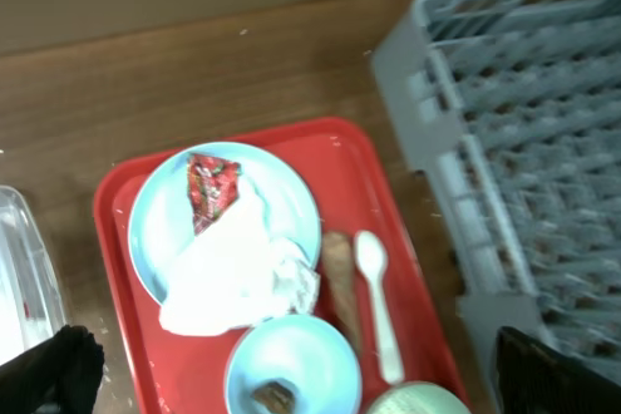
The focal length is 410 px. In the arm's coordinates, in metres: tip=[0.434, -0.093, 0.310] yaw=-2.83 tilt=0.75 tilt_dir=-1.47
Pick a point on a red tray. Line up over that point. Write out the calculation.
Red tray: at (326, 149)
Where the gripper would land: (234, 324)
Gap right in the picture ≈ 0.095 m
Gap up in the picture ≈ 0.189 m
Picture right, in the arm's axes = (cos(yaw), sin(yaw)) = (cos(-2.83), sin(-2.83)) = (-0.952, -0.307)
Picture up, in the arm's axes = (-sin(yaw), cos(yaw)) = (0.307, -0.952)
Move = gap right * picture right + gap up * picture up = 0.095 * (-0.952, -0.307) + 0.189 * (0.307, -0.952) = (-0.032, -0.209) m
New position = tip + move = (0.434, -0.093) + (-0.032, -0.209) = (0.402, -0.302) m
Distance to move = sqrt((-0.032)^2 + (-0.209)^2) = 0.211 m
Lined up before moving (within 0.02 m)? 0.211 >= 0.02, so no
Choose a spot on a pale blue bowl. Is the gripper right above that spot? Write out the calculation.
Pale blue bowl: at (292, 351)
Where the gripper would land: (234, 324)
Gap right in the picture ≈ 0.057 m
Gap up in the picture ≈ -0.025 m
Picture right, in the arm's axes = (cos(yaw), sin(yaw)) = (cos(-2.83), sin(-2.83)) = (-0.952, -0.307)
Picture up, in the arm's axes = (-sin(yaw), cos(yaw)) = (0.307, -0.952)
Move = gap right * picture right + gap up * picture up = 0.057 * (-0.952, -0.307) + (-0.025) * (0.307, -0.952) = (-0.062, 0.006) m
New position = tip + move = (0.434, -0.093) + (-0.062, 0.006) = (0.372, -0.087) m
Distance to move = sqrt((-0.062)^2 + 0.006^2) = 0.062 m
Lined up (within 0.02 m)? 0.062 >= 0.02, so no
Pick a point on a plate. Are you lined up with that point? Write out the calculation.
Plate: at (159, 225)
Where the gripper would land: (234, 324)
Gap right in the picture ≈ -0.074 m
Gap up in the picture ≈ 0.092 m
Picture right, in the arm's axes = (cos(yaw), sin(yaw)) = (cos(-2.83), sin(-2.83)) = (-0.952, -0.307)
Picture up, in the arm's axes = (-sin(yaw), cos(yaw)) = (0.307, -0.952)
Move = gap right * picture right + gap up * picture up = -0.074 * (-0.952, -0.307) + 0.092 * (0.307, -0.952) = (0.099, -0.065) m
New position = tip + move = (0.434, -0.093) + (0.099, -0.065) = (0.533, -0.158) m
Distance to move = sqrt(0.099^2 + (-0.065)^2) = 0.118 m
Lined up (within 0.02 m)? 0.118 >= 0.02, so no
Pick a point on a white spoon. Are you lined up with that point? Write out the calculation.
White spoon: at (371, 254)
Where the gripper would land: (234, 324)
Gap right in the picture ≈ 0.143 m
Gap up in the picture ≈ 0.074 m
Picture right, in the arm's axes = (cos(yaw), sin(yaw)) = (cos(-2.83), sin(-2.83)) = (-0.952, -0.307)
Picture up, in the arm's axes = (-sin(yaw), cos(yaw)) = (0.307, -0.952)
Move = gap right * picture right + gap up * picture up = 0.143 * (-0.952, -0.307) + 0.074 * (0.307, -0.952) = (-0.113, -0.114) m
New position = tip + move = (0.434, -0.093) + (-0.113, -0.114) = (0.321, -0.207) m
Distance to move = sqrt((-0.113)^2 + (-0.114)^2) = 0.161 m
Lined up (within 0.02 m)? 0.161 >= 0.02, so no
